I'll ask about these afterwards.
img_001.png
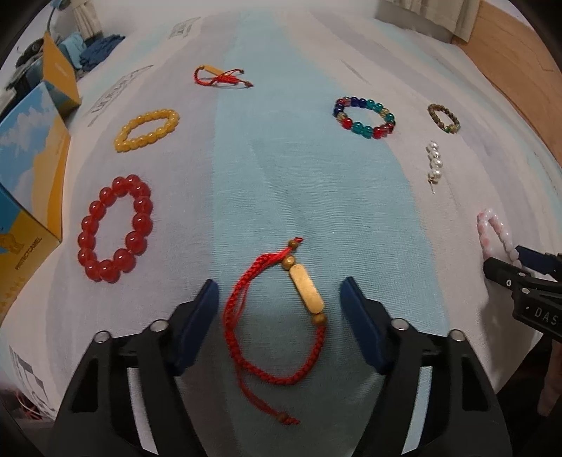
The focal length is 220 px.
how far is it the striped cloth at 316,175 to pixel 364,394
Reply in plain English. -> It's about 0.138 m.
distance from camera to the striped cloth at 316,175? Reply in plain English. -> Roughly 0.143 m from the viewpoint.
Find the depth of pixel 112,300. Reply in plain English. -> Pixel 112,300 sits about 0.099 m away.
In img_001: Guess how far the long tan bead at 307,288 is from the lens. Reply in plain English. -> Close to 0.107 m.
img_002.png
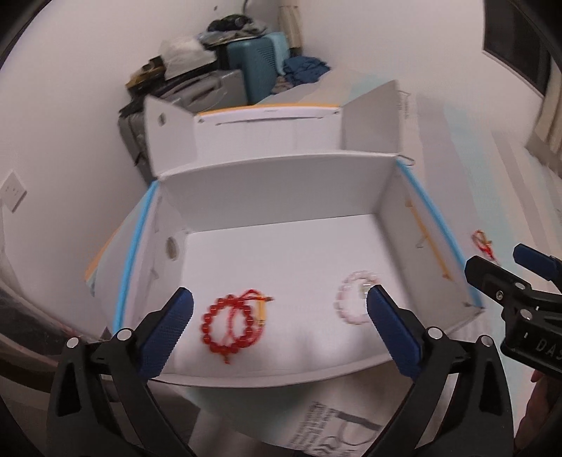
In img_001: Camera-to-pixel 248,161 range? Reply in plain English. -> Maybe 0.147 m.
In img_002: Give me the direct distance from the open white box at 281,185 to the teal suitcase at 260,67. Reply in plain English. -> It's about 0.751 m.
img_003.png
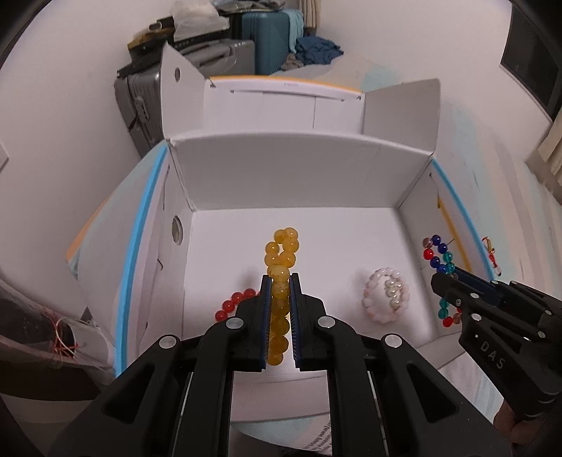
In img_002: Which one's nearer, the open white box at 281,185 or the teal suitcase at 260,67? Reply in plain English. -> The open white box, I think.
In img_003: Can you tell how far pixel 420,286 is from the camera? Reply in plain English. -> Pixel 420,286 sits about 0.256 m away.
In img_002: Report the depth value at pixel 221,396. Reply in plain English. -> Close to 0.199 m.
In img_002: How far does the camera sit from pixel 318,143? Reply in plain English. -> Estimated at 0.468 m.
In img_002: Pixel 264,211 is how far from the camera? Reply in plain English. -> I'd say 0.322 m.
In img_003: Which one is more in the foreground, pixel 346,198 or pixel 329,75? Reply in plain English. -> Going with pixel 346,198.
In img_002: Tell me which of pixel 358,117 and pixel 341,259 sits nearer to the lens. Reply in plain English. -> Should be pixel 341,259.
